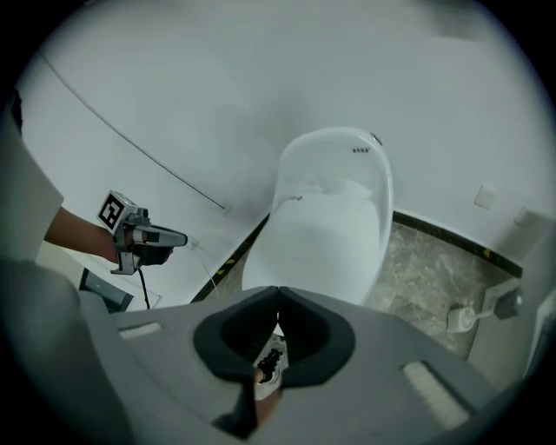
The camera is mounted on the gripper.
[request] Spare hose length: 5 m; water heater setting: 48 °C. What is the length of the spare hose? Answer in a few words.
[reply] 5 m
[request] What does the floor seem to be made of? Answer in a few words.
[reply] Grey marble or stone-look tile
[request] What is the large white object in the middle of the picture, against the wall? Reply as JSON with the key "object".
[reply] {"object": "toilet"}
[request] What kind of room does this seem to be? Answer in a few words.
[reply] A bathroom
[request] Could you estimate how far the lid at (x=326, y=235) is from the camera in m?
[reply] 0.355 m
